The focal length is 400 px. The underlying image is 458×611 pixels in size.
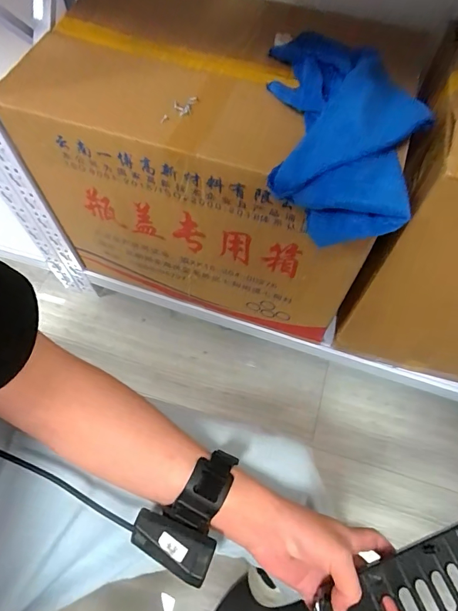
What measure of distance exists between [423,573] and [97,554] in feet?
0.991

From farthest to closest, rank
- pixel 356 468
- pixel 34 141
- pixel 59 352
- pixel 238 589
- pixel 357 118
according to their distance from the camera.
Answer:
pixel 356 468, pixel 238 589, pixel 34 141, pixel 357 118, pixel 59 352

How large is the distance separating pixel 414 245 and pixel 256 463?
37.5cm

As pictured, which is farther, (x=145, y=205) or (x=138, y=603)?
(x=138, y=603)

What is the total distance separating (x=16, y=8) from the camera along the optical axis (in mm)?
687

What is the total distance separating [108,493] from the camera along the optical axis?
1.228 ft

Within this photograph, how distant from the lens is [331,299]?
27.88 inches

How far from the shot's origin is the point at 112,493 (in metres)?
0.373

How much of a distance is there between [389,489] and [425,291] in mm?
507

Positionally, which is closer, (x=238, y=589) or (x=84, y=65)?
(x=84, y=65)

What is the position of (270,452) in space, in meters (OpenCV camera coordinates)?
(0.042, 0.149, 0.404)

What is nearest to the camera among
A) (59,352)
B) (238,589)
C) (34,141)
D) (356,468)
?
(59,352)

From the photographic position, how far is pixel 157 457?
0.344 meters

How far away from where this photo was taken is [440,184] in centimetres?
43.5

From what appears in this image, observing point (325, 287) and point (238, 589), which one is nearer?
point (325, 287)

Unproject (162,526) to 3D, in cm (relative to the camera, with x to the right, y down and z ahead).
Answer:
(-5.4, 18.0, 32.6)

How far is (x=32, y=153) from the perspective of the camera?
63.4 cm

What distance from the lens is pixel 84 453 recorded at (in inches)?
13.49

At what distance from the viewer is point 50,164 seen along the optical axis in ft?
2.108

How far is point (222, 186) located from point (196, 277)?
273 mm

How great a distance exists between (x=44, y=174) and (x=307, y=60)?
1.506 feet

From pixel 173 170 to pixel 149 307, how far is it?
1.873 ft

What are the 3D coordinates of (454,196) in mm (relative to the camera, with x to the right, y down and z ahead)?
(254, -122, 447)
